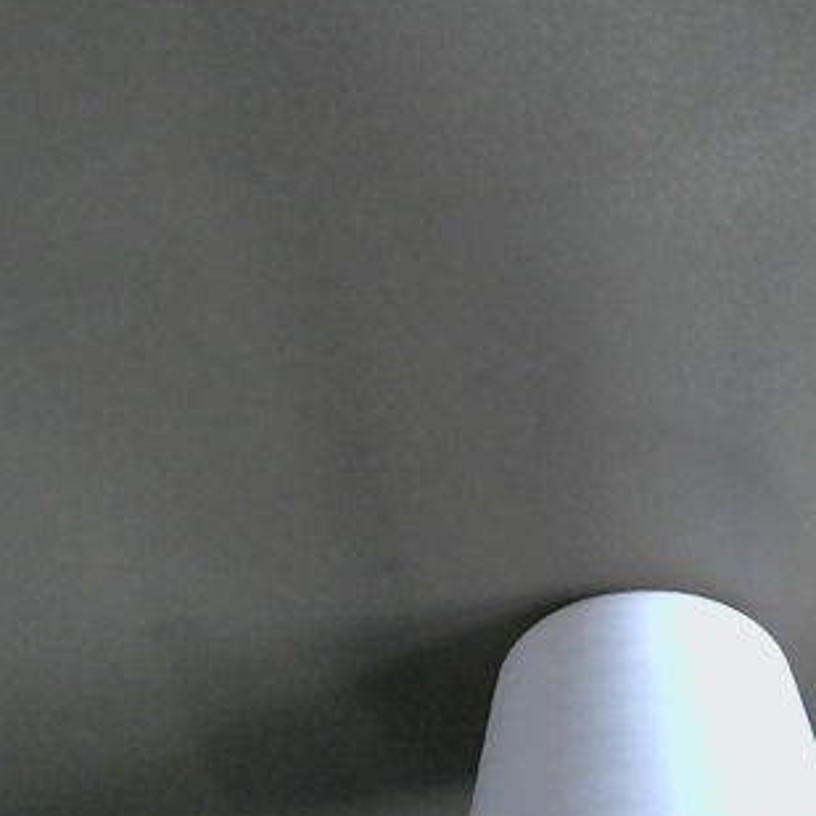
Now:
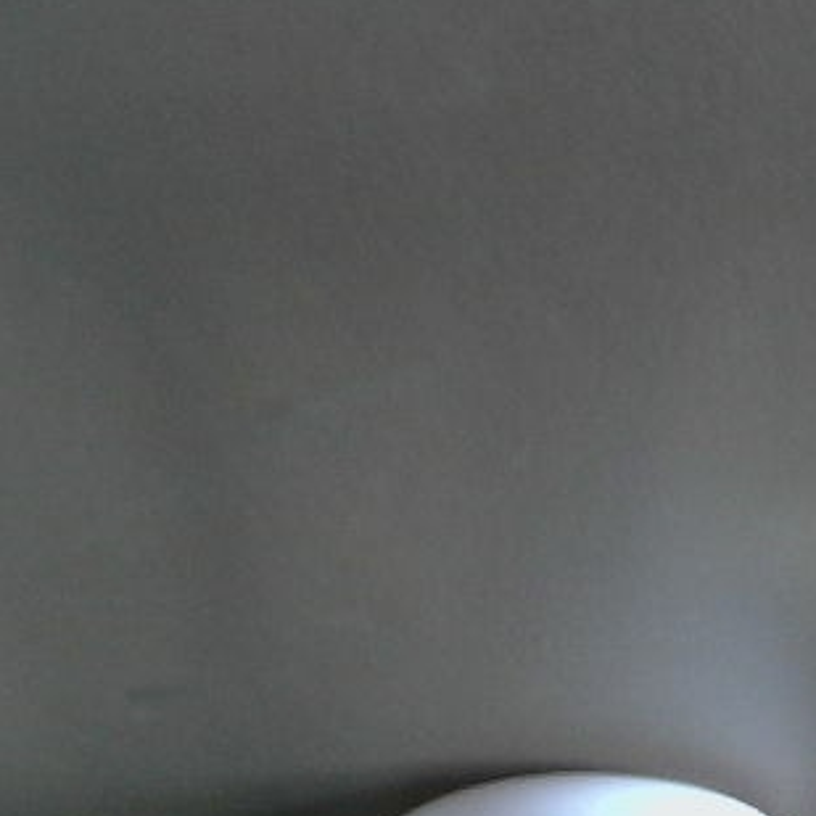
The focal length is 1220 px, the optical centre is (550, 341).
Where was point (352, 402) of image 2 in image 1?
[517, 359]
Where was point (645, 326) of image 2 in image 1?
[654, 313]
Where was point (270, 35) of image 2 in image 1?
[495, 191]
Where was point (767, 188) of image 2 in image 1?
[703, 246]
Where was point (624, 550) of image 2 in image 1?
[652, 441]
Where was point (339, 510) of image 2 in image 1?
[507, 422]
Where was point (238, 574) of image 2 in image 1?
[453, 463]
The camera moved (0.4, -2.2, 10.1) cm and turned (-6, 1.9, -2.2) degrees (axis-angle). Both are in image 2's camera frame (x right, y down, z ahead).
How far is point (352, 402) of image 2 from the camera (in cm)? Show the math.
Same point in image 1: (517, 359)
Lens distortion: small
With the camera's turn undone = (517, 359) rotated by (6, -1.9, 2.2) degrees = (478, 229)
Parallax in y = 229 − 402 = -173 px
Pixels from centre = 229 − 341 = -112 px
Depth = (focal length × move down − pixels from centre × move ahead) / parallax = (1220 × (-2.2) − (-112) × 10.1) / (-173) = (-2684 − (-1131.2)) / (-173) = -1552.8 / (-173) = 9.0 cm
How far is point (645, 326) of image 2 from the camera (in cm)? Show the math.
Same point in image 1: (654, 313)
Lens distortion: small
With the camera's turn undone = (654, 313) rotated by (6, -1.9, 2.2) degrees = (617, 188)
Parallax in y = 188 − 326 = -138 px
Pixels from centre = 188 − 341 = -153 px
Depth = (focal length × move down − pixels from centre × move ahead) / parallax = (1220 × (-2.2) − (-153) × 10.1) / (-138) = (-2684 − (-1545.3)) / (-138) = -1138.7 / (-138) = 8.3 cm
